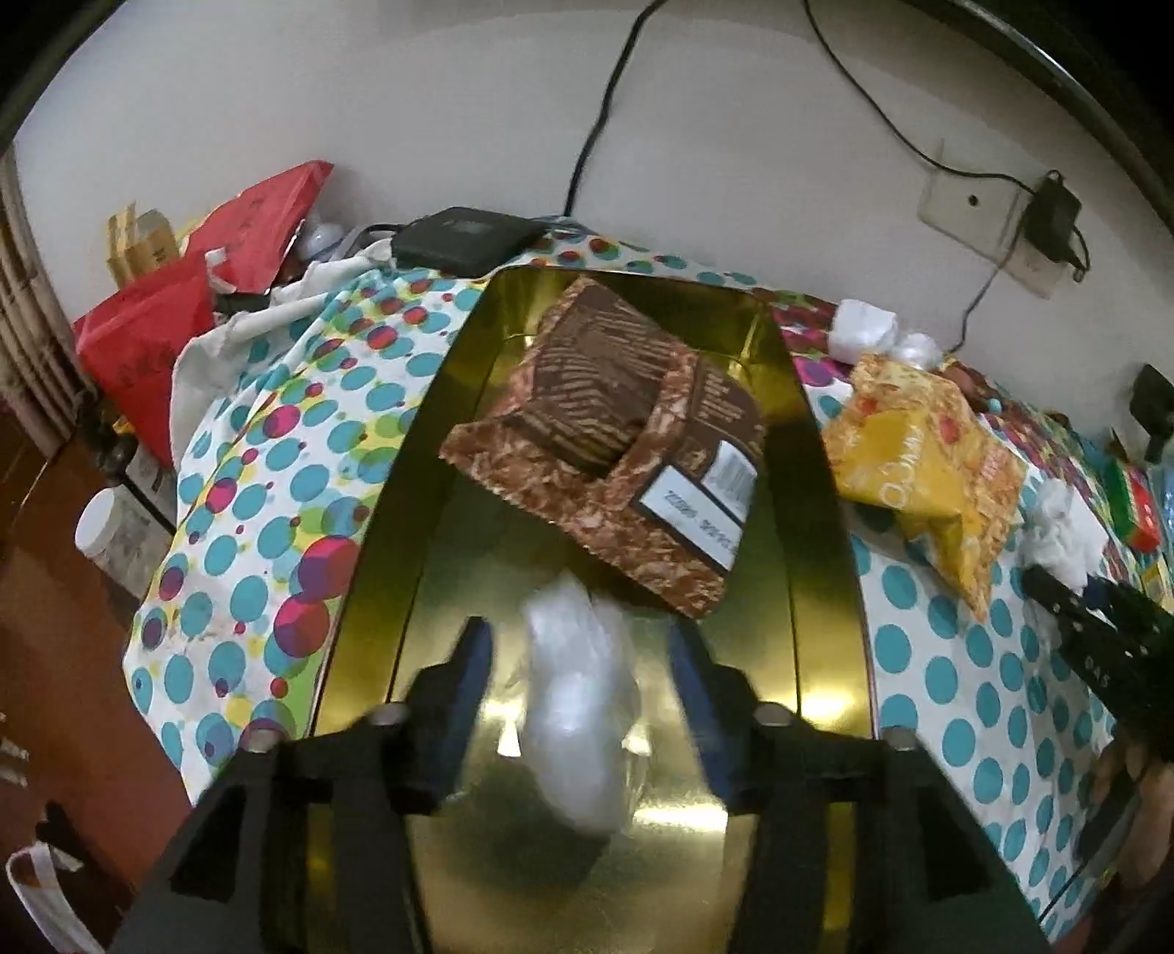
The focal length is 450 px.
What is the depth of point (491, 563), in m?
0.181
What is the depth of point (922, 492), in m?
0.161
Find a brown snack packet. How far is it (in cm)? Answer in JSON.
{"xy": [613, 435], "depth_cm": 13.8}
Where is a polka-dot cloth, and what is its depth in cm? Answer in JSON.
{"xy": [939, 687], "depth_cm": 15.0}
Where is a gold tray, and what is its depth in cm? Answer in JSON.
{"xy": [507, 879], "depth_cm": 11.3}
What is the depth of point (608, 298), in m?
0.186
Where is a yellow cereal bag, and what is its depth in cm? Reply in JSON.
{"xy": [907, 445], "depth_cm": 17.0}
